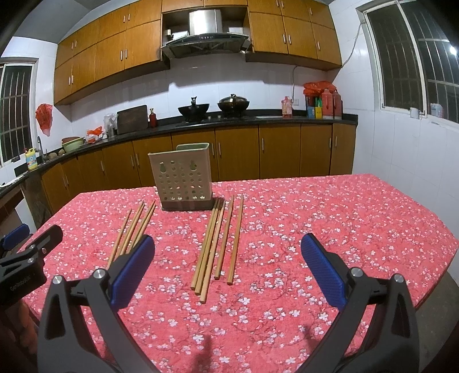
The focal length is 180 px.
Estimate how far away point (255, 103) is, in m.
1.87
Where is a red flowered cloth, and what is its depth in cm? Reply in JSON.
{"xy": [265, 323], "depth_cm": 15.5}
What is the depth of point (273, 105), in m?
1.89
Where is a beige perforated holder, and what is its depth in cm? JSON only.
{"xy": [180, 171], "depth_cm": 36.7}
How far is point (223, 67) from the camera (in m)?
1.68
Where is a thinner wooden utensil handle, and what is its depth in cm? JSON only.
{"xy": [241, 206], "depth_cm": 40.4}
